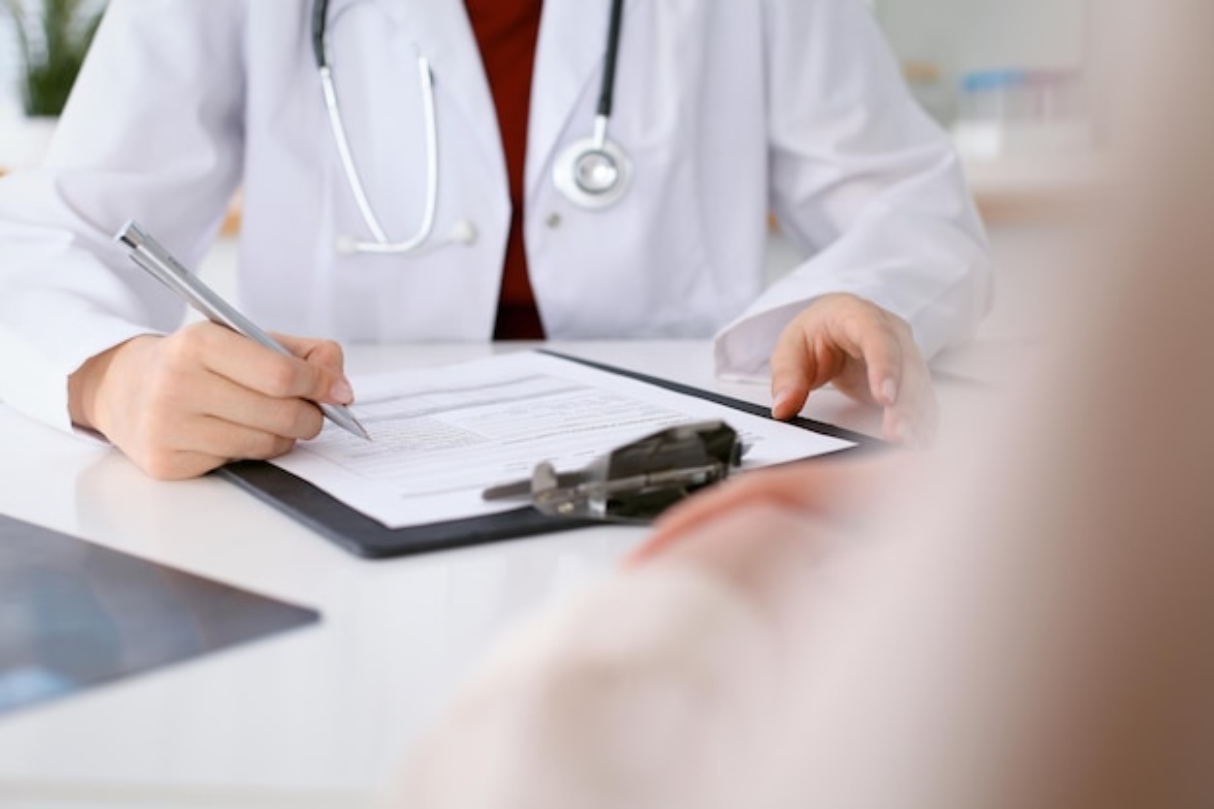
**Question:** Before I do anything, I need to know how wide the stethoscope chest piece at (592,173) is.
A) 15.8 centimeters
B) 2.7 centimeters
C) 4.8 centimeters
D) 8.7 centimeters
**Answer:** C

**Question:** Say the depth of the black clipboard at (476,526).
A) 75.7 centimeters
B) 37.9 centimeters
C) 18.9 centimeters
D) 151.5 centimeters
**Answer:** A

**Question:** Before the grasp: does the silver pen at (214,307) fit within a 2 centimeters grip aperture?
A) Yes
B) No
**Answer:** A

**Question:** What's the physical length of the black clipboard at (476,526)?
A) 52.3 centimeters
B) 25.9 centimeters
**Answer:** B

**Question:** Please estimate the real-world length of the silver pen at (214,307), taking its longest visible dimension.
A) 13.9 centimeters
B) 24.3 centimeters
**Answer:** A

